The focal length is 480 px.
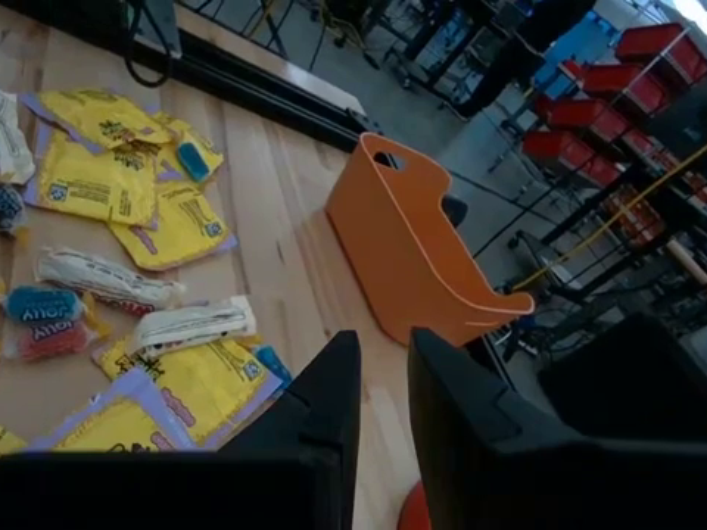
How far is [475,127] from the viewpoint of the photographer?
520.6 centimetres

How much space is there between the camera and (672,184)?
8.676ft

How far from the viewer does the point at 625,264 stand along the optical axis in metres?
2.82

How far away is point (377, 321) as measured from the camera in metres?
0.42

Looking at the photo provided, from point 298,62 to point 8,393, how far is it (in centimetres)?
338.2

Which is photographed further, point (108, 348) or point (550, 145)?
point (550, 145)

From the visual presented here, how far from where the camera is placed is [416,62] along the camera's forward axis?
489.6cm

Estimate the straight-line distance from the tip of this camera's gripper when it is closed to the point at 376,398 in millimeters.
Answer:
258

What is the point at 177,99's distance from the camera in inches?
17.39

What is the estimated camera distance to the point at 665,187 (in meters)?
2.67

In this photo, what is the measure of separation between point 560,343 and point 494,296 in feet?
8.27

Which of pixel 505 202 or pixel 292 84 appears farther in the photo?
pixel 505 202

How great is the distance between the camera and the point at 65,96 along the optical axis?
1.095ft

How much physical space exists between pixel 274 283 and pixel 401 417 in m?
0.14

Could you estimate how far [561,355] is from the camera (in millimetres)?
2636

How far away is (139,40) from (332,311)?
0.30 m

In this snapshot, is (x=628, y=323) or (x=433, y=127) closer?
(x=628, y=323)

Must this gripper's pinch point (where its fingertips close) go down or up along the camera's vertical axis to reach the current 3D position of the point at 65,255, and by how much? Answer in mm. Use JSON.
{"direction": "up", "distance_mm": 24}

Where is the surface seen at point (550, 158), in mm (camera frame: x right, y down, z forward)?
(1604, -874, 4005)

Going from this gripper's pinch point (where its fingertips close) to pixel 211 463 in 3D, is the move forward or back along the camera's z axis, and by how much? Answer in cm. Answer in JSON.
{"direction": "back", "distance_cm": 7.5}

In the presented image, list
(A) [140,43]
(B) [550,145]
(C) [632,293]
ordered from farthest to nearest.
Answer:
(B) [550,145]
(C) [632,293]
(A) [140,43]

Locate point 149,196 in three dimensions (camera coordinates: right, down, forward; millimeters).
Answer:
(-141, -47, 321)

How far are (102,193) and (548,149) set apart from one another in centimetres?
421.1

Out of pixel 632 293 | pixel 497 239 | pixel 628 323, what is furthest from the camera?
pixel 497 239

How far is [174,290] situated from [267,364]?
7.2cm

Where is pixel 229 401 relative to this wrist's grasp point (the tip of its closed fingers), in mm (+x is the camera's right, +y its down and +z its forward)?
(-73, 56, 151)

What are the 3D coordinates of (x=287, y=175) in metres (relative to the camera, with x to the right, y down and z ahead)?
(-0.066, -0.089, 0.479)
